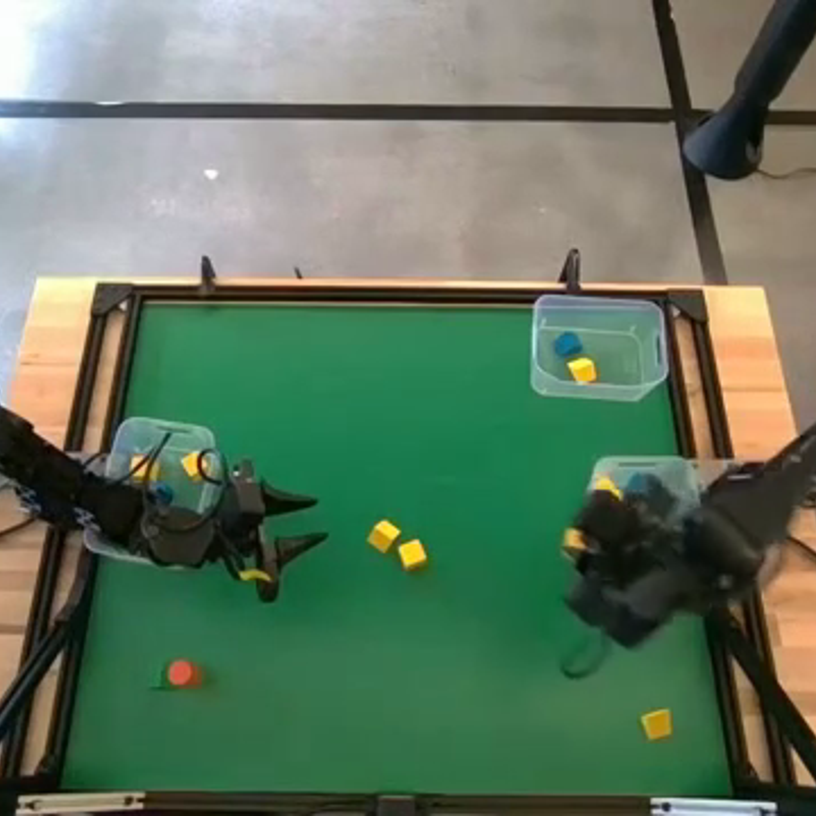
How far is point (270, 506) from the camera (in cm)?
93.2
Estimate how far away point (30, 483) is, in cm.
86.1
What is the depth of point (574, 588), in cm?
77.4
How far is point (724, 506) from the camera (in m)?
0.645
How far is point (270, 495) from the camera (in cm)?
91.6
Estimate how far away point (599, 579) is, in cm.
79.1
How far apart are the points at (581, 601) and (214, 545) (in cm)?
42.3
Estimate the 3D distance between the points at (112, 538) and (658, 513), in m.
0.623
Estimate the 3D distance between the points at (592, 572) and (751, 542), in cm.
20.2
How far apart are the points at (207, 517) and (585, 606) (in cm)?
44.8
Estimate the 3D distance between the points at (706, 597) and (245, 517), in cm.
48.6
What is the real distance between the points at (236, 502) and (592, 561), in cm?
40.9
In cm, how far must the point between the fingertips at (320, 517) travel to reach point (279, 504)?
5.5
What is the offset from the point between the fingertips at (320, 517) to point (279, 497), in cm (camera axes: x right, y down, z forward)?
-5.2, -2.8, -0.9
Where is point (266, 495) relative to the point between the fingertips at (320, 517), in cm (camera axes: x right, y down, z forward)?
-6.6, -3.3, -2.8
